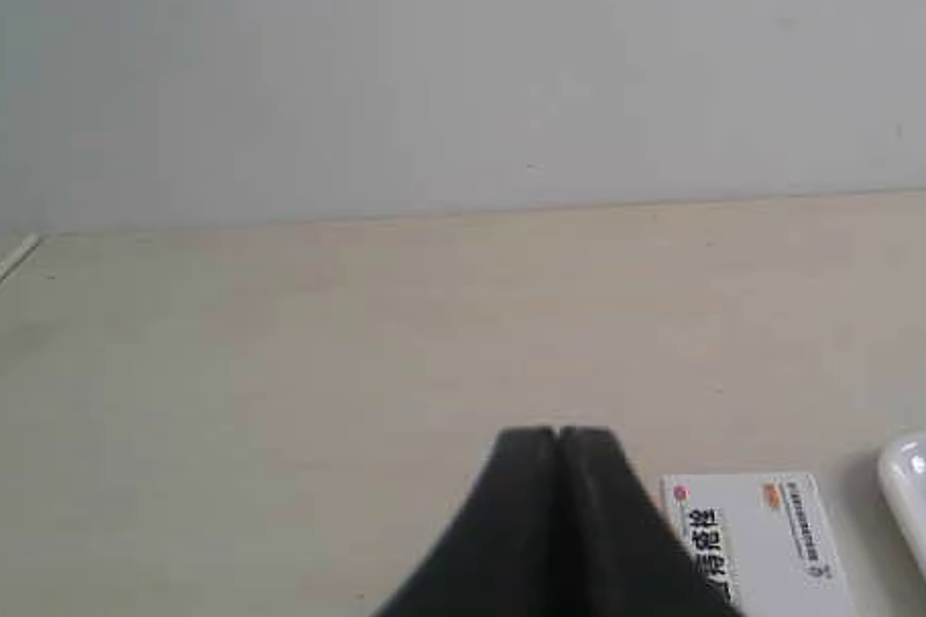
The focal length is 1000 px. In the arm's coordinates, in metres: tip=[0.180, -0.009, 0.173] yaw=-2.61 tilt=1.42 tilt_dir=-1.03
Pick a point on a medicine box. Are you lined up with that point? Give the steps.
Medicine box: at (784, 573)
Where the gripper would land if lowered vertically: below the image
Offset right in the image ≈ 0.072 m
Offset up in the image ≈ 0.183 m
Image right, in the arm's axes = (cos(yaw), sin(yaw)) = (cos(-2.61), sin(-2.61)) = (-0.862, -0.507)
Image up, in the arm's axes = (-sin(yaw), cos(yaw)) = (0.507, -0.862)
Move = offset right × image right + offset up × image up = 0.072 × (-0.862, -0.507) + 0.183 × (0.507, -0.862) = (0.031, -0.194) m
Goal = tip + move = (0.180, -0.009) + (0.031, -0.194) = (0.211, -0.203) m
Length of the move = √(0.031² + (-0.194)²) = 0.196 m
Lined up (within 0.02 m)? 0.196 ≥ 0.02, so no
